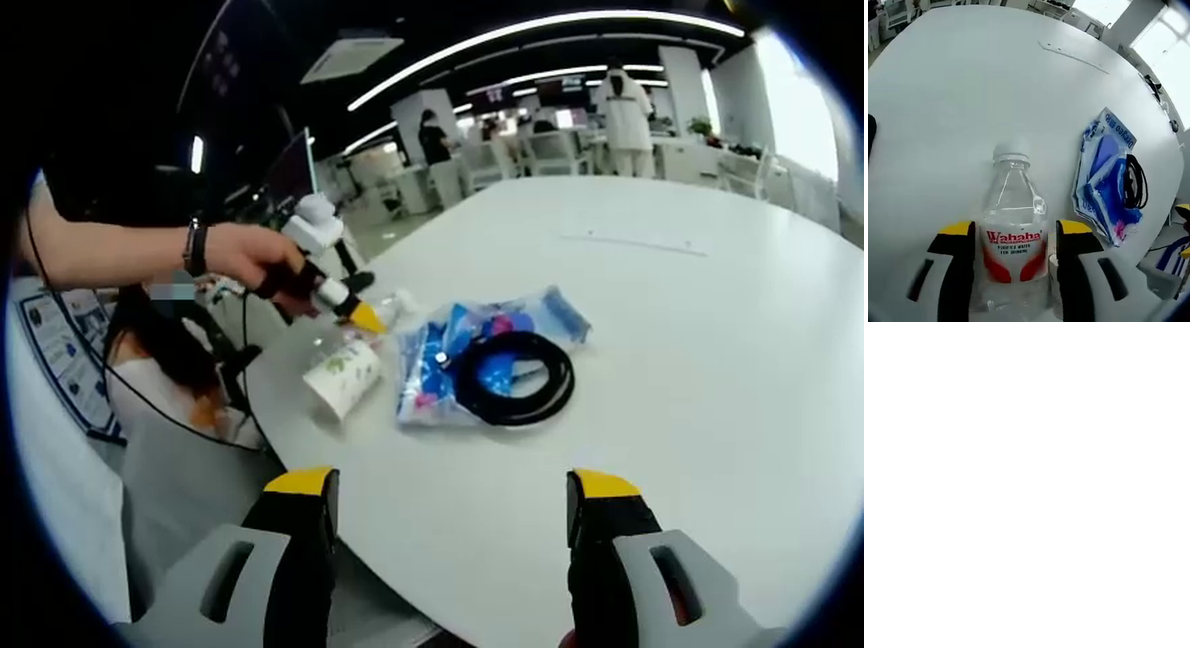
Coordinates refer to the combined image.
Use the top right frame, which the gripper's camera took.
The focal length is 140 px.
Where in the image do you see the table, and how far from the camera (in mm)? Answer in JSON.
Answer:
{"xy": [951, 87], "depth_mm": 157}

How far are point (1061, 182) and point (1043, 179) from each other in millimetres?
25

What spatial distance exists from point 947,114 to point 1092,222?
0.717ft

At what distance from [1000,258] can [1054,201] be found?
0.099 m

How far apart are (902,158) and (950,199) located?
0.251ft

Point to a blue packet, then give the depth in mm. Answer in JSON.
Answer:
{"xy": [1105, 174], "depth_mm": 157}

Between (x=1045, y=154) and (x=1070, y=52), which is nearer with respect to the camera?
(x=1045, y=154)

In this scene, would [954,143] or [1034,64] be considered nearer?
[954,143]

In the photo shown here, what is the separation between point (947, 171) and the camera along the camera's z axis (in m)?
0.128

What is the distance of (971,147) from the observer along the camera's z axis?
0.475 feet

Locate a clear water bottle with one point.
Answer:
(1011, 235)

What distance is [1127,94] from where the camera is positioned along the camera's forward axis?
38.5 cm

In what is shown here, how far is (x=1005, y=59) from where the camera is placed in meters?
0.211

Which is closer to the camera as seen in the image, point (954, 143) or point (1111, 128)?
point (954, 143)

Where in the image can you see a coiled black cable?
(1134, 182)

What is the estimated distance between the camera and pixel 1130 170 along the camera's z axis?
22.9 cm

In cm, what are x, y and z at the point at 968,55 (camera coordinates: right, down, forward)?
(-10.4, -19.2, 18.8)

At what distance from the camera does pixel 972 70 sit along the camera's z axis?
178mm

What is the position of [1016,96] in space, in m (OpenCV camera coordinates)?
(-0.016, -0.092, 0.188)

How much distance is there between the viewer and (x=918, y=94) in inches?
5.39

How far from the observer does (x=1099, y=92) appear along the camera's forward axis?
0.284m
